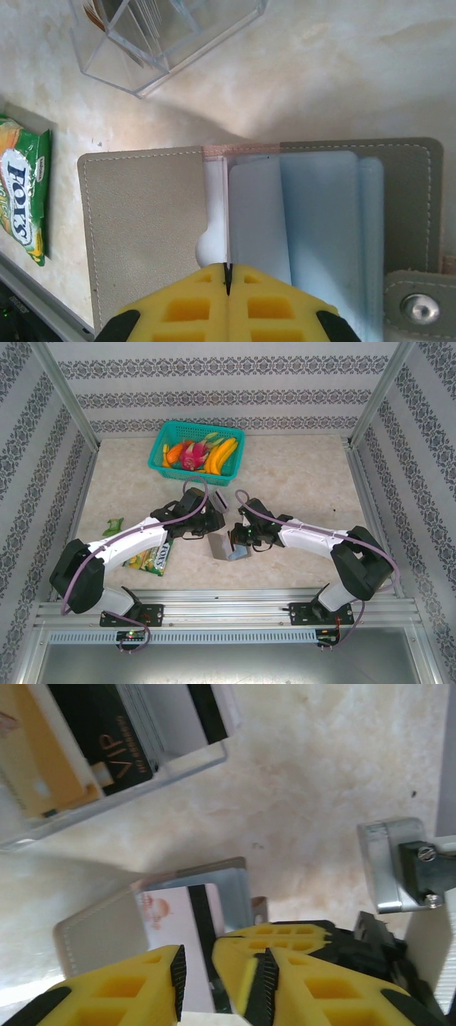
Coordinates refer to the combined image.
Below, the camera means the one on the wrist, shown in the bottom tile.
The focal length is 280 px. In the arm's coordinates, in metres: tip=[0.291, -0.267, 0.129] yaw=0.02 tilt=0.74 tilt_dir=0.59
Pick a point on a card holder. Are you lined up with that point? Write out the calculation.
Card holder: at (100, 933)
Going straight down, the gripper lands at: (125, 901)
Offset right in the image: about -0.019 m
Offset up in the image: about -0.011 m
Image right, in the arm's axes = (cos(yaw), sin(yaw)) = (cos(0.02), sin(0.02)) = (1.000, 0.020)
Image up, in the arm's axes = (-sin(yaw), cos(yaw)) = (-0.020, 1.000)
Move = offset right * image right + offset up * image up = -0.019 * (1.000, 0.020) + (-0.011) * (-0.020, 1.000) = (-0.019, -0.011) m
New position = tip + move = (0.291, -0.267) + (-0.019, -0.011) = (0.272, -0.278) m
Length of the move = sqrt((-0.019)^2 + (-0.011)^2) = 0.022 m
Lined up (within 0.02 m)? 0.022 >= 0.02, so no
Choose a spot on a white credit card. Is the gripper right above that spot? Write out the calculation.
White credit card: at (174, 926)
Going straight down, the gripper lands at: (125, 901)
Offset right in the image: about 0.025 m
Offset up in the image: about -0.015 m
Image right, in the arm's axes = (cos(yaw), sin(yaw)) = (cos(0.02), sin(0.02)) = (1.000, 0.020)
Image up, in the arm's axes = (-sin(yaw), cos(yaw)) = (-0.020, 1.000)
Move = offset right * image right + offset up * image up = 0.025 * (1.000, 0.020) + (-0.015) * (-0.020, 1.000) = (0.025, -0.014) m
New position = tip + move = (0.291, -0.267) + (0.025, -0.014) = (0.316, -0.281) m
Length of the move = sqrt(0.025^2 + (-0.014)^2) = 0.029 m
Lined up (within 0.02 m)? 0.029 >= 0.02, so no
